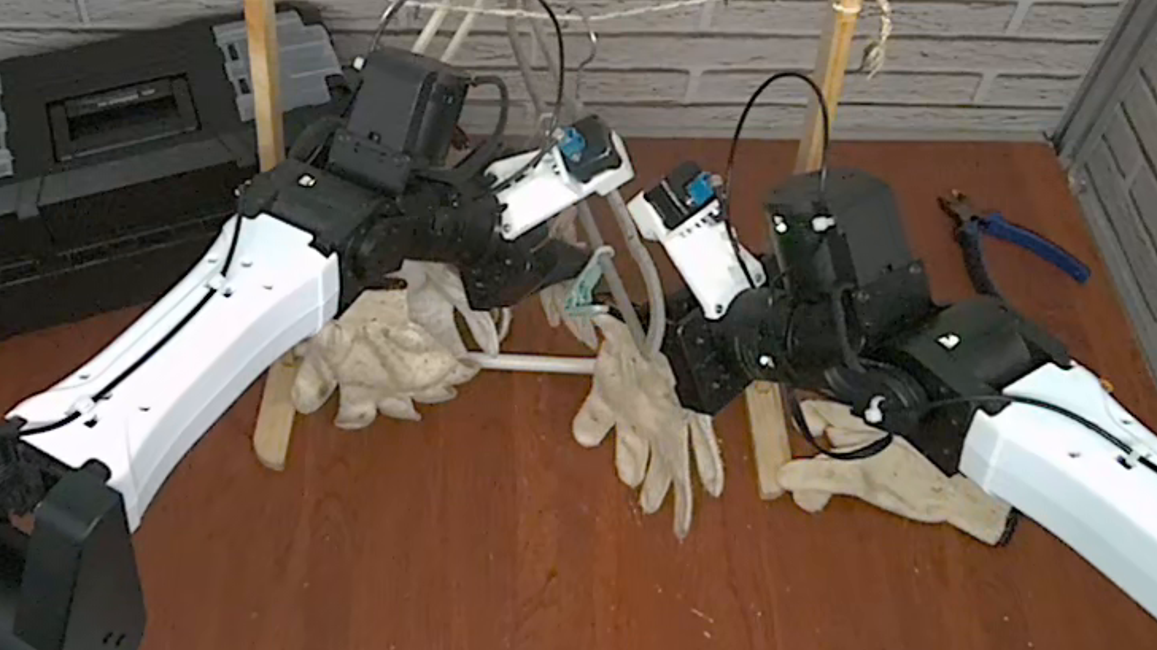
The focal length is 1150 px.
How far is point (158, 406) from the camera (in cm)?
51.4
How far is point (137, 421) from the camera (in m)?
0.51
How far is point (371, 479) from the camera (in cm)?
97.2
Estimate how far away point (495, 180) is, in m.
0.75
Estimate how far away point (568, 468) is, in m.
0.99
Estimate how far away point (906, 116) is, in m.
1.25
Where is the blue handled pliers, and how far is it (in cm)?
(971, 229), 113.9 cm
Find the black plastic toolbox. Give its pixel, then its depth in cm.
(54, 197), 95.0 cm
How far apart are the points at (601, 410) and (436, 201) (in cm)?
29.1
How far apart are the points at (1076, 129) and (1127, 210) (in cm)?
10.6
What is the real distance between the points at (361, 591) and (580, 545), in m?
0.18
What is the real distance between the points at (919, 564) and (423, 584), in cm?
40.1
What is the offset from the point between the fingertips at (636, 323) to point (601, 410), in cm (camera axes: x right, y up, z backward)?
-1.1, -7.7, -11.6
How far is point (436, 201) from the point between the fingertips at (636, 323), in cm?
18.4
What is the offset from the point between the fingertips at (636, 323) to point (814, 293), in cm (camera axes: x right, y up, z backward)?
7.1, 2.8, 17.8
